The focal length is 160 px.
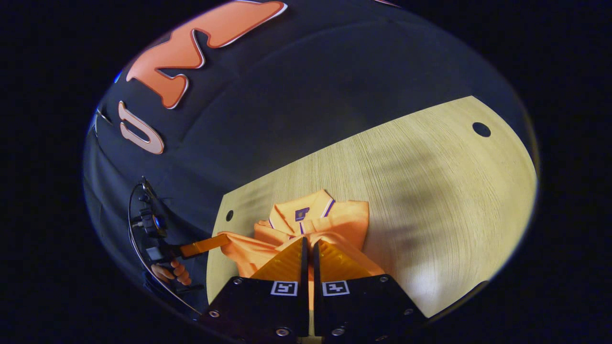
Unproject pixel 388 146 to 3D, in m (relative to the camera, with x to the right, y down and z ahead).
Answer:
(0.179, -0.073, 0.296)

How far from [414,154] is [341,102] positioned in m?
0.188

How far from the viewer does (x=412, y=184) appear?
0.721ft

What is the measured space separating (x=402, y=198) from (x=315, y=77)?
11.01 inches

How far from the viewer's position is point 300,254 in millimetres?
108

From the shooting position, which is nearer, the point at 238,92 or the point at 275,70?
the point at 275,70

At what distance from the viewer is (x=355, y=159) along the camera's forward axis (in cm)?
33.6

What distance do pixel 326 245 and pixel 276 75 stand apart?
290mm

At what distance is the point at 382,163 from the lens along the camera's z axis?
28.5cm

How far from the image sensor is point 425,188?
0.653ft

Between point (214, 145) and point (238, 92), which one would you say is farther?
point (214, 145)

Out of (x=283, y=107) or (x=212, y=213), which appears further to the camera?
(x=212, y=213)

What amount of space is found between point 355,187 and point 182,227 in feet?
3.308

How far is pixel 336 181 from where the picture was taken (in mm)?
332

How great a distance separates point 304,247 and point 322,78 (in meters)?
0.286

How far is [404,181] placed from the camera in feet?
0.765

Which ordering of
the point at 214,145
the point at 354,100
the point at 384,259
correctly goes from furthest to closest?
the point at 214,145 > the point at 354,100 > the point at 384,259

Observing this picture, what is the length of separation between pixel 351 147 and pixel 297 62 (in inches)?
9.97

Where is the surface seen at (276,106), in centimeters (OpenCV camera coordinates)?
(-6.1, -15.9, 27.7)

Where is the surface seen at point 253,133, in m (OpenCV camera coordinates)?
(-0.131, -0.117, 0.345)

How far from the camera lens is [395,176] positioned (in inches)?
9.89

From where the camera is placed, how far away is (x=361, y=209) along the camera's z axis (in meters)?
0.245

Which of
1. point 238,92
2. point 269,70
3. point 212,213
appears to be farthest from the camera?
point 212,213
